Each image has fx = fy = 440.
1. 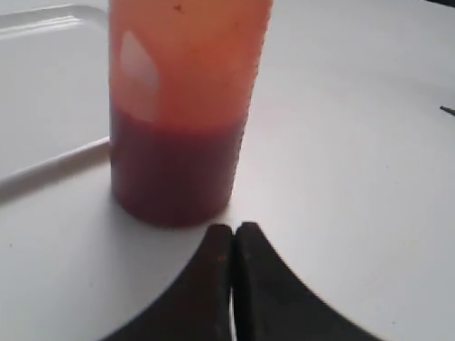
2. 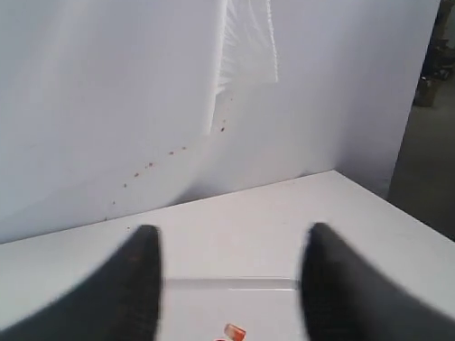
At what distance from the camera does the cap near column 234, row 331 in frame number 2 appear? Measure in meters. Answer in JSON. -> {"answer_m": 0.572}
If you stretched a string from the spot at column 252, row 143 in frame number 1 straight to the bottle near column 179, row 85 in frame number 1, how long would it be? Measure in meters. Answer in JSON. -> {"answer_m": 0.136}
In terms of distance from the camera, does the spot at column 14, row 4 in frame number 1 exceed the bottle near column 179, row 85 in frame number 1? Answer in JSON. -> {"answer": true}
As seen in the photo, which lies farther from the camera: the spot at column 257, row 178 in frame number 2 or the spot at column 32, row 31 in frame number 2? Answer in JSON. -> {"answer": "spot at column 257, row 178 in frame number 2"}
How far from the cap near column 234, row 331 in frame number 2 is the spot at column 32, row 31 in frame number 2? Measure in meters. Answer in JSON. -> {"answer_m": 0.447}
